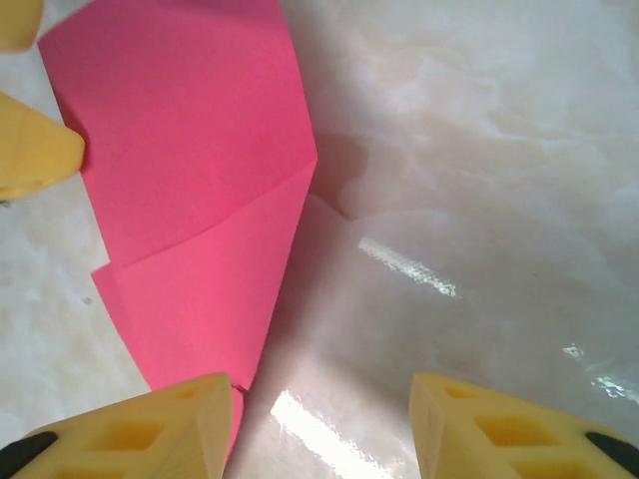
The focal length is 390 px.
the paper at (181, 94) side relative to gripper (left/right) ... left
gripper-frame up/down to the paper at (181, 94) (cm) ... up by 6.0
forward gripper travel left to the paper at (181, 94) (cm) ... 7.3
